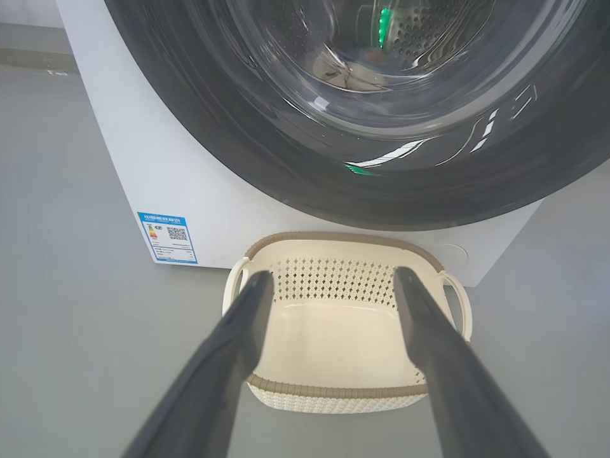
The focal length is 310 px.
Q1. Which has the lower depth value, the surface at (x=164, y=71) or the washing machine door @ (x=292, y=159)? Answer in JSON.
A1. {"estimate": "surface at (x=164, y=71)"}

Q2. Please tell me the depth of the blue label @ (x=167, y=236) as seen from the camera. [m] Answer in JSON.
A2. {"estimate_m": 0.48}

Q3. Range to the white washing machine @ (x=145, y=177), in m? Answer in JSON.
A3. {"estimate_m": 0.41}

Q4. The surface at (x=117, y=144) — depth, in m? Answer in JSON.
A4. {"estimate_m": 0.38}

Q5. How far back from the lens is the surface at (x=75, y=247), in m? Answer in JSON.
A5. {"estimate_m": 0.56}

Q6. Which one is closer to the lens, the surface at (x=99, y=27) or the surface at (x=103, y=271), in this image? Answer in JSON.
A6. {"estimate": "surface at (x=99, y=27)"}

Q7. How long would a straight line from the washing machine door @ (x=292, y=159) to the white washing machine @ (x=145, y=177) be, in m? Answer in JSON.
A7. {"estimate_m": 0.20}

